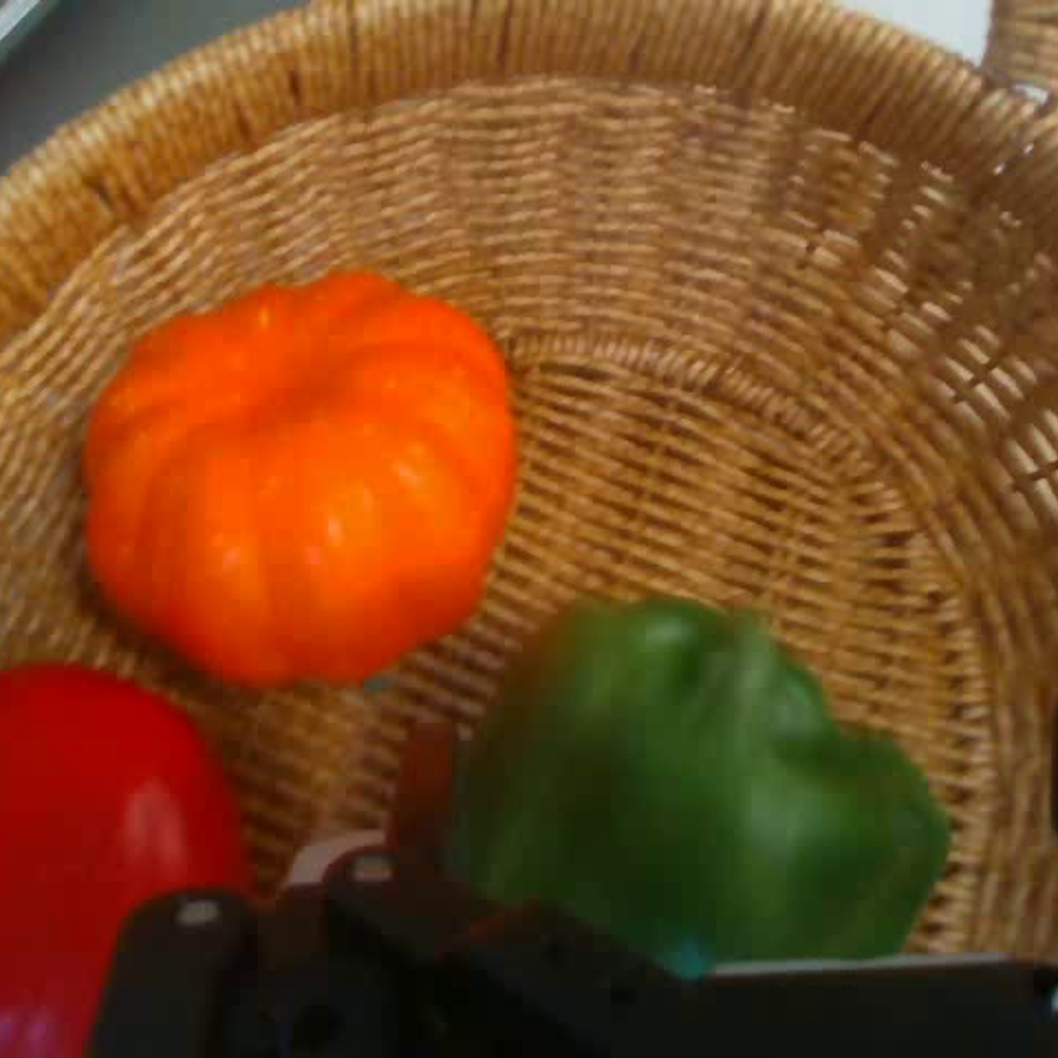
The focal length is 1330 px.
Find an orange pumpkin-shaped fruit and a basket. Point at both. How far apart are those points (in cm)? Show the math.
Orange pumpkin-shaped fruit: pixel (303, 477), depth: about 21.4 cm
Basket: pixel (838, 375), depth: about 28.0 cm
Difference in the image plane: about 10.5 cm
Depth difference = 28.0 - 21.4 = 6.6 cm
Total distance = sqrt(difference in the image plane^2 + depth difference^2) = sqrt(10.5^2 + 6.6^2) = 12.4 cm
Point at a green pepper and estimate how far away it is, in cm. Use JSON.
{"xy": [691, 781], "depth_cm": 19.1}
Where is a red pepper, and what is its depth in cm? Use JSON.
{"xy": [12, 873], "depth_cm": 20.0}
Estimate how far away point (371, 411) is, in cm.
22.0
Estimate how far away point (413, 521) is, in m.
0.22
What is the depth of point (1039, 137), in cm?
22.9
